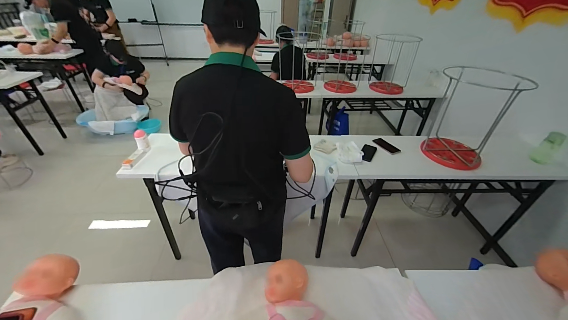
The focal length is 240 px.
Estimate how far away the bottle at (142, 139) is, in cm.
130.9
